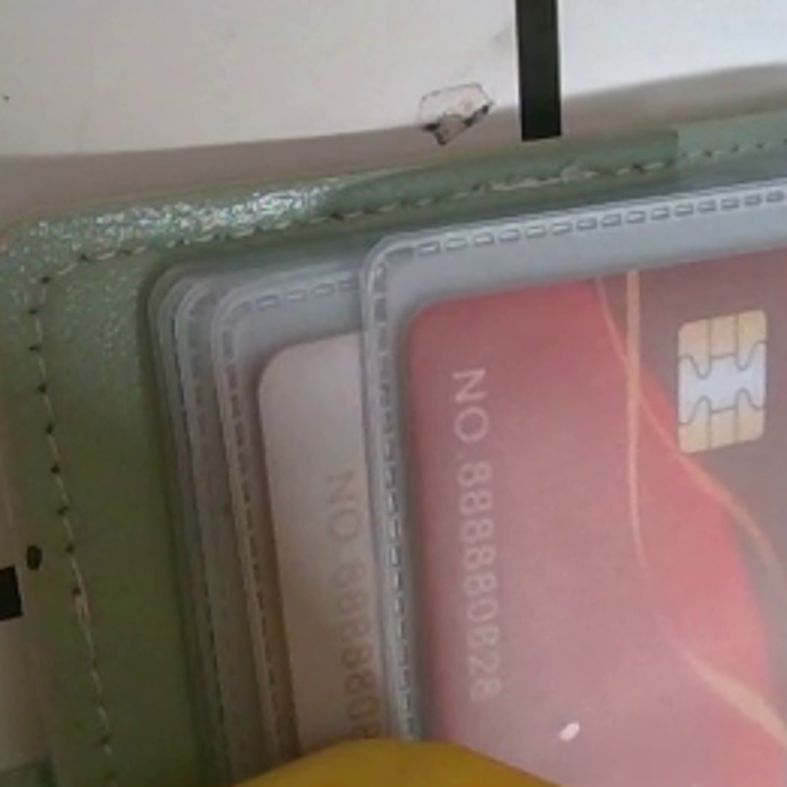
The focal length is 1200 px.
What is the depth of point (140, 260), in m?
0.082
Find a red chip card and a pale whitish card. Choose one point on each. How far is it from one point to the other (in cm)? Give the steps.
Red chip card: pixel (689, 538), depth ≈ 10.1 cm
Pale whitish card: pixel (321, 508), depth ≈ 8.7 cm
Gap in the image plane ≈ 3.1 cm
Depth gap = 10.1 - 8.7 = 1.4 cm
Distance = sqrt(gap in the image plane^2 + depth gap^2) = sqrt(3.1^2 + 1.4^2) = 3.4 cm
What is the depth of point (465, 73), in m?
0.092
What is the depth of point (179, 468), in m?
0.084
